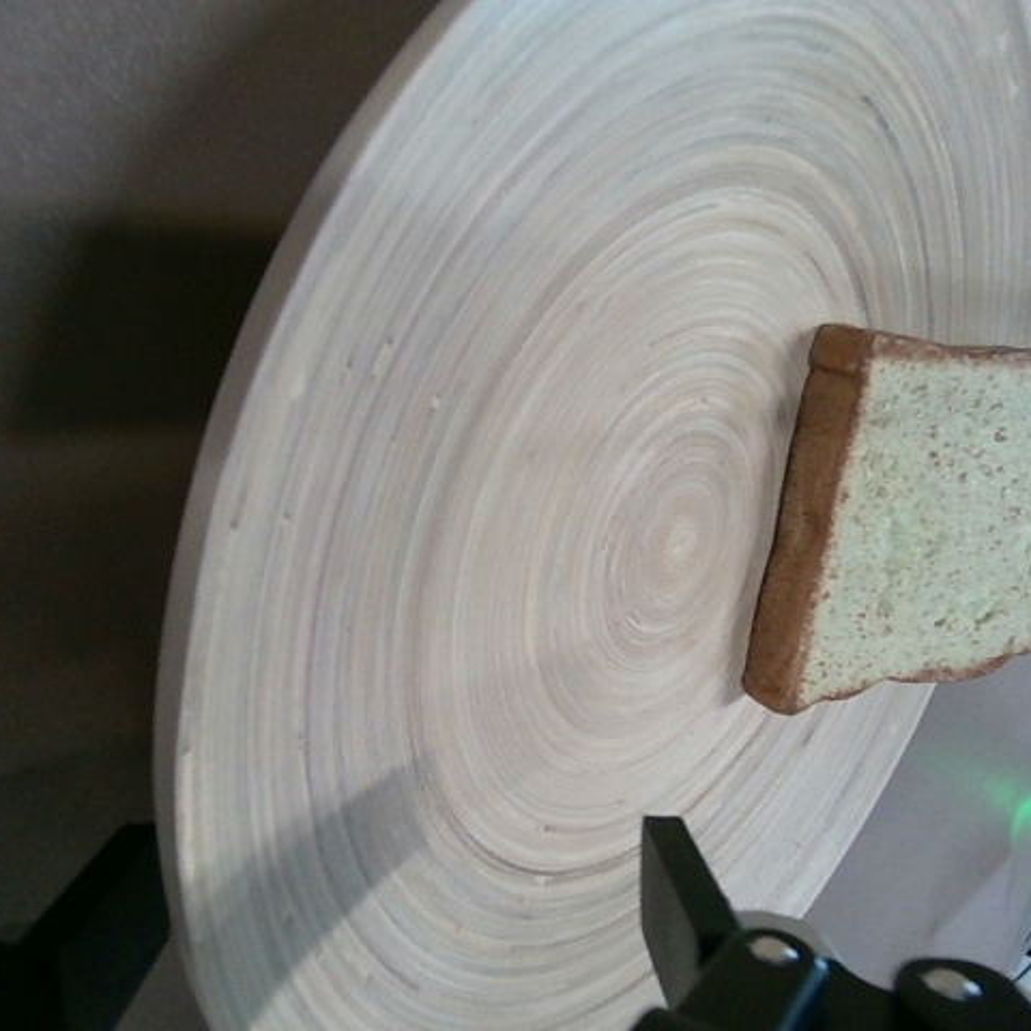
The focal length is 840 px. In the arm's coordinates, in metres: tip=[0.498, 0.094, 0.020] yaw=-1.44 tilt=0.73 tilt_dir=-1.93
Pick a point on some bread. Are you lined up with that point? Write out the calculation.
Bread: at (959, 525)
Going straight down, the gripper lands at: (400, 832)
Gap right in the image ≈ 0.195 m
Gap up in the image ≈ 0.019 m
Image right, in the arm's axes = (cos(yaw), sin(yaw)) = (cos(-1.44), sin(-1.44)) = (0.130, -0.991)
Image up, in the arm's axes = (-sin(yaw), cos(yaw)) = (0.991, 0.130)
Move = gap right · image right + gap up · image up = 0.195 · (0.130, -0.991) + 0.019 · (0.991, 0.130) = (0.044, -0.191) m
New position = tip + move = (0.498, 0.094) + (0.044, -0.191) = (0.542, -0.097) m
Distance to move = √(0.044² + (-0.191)²) = 0.196 m
Lined up (within 0.02 m)? 0.196 ≥ 0.02, so no
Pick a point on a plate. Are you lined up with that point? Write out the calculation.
Plate: at (475, 538)
Going straight down, the gripper lands at: (400, 832)
Gap right in the image ≈ 0.027 m
Gap up in the image ≈ 0.054 m
Image right, in the arm's axes = (cos(yaw), sin(yaw)) = (cos(-1.44), sin(-1.44)) = (0.130, -0.991)
Image up, in the arm's axes = (-sin(yaw), cos(yaw)) = (0.991, 0.130)
Move = gap right · image right + gap up · image up = 0.027 · (0.130, -0.991) + 0.054 · (0.991, 0.130) = (0.057, -0.020) m
New position = tip + move = (0.498, 0.094) + (0.057, -0.020) = (0.555, 0.074) m
Distance to move = √(0.057² + (-0.020)²) = 0.060 m
Lined up (within 0.02 m)? 0.060 ≥ 0.02, so no
